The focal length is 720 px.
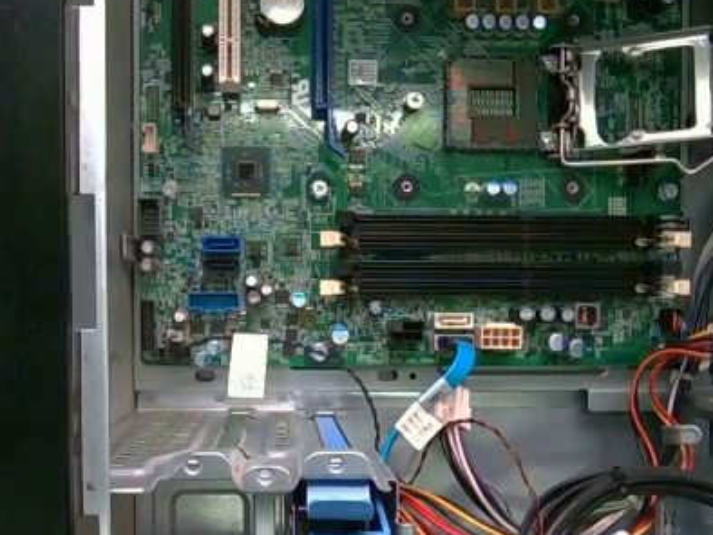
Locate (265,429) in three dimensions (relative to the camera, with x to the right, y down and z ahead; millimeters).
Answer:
(-33, 58, 252)

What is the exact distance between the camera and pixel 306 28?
0.331m

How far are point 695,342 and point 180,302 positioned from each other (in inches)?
8.77

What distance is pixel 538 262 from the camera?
33.0cm

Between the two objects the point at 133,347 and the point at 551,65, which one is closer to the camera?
the point at 133,347

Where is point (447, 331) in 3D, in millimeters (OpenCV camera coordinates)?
(41, 29, 326)

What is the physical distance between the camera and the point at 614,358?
337mm

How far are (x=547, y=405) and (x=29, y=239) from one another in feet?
0.845

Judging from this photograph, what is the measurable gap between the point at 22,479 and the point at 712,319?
314 millimetres

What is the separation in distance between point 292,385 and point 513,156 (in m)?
0.145

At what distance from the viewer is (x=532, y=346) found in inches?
13.10

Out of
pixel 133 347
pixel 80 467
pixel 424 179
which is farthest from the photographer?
pixel 424 179

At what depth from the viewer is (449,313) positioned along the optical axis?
323mm

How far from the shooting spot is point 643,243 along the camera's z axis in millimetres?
336

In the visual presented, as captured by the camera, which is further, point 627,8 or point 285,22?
point 627,8

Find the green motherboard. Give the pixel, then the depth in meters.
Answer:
[435,123], 0.335 meters

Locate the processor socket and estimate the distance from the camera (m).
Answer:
(493, 105), 0.338 m

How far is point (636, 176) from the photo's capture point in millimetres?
344

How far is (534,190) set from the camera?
33.8cm
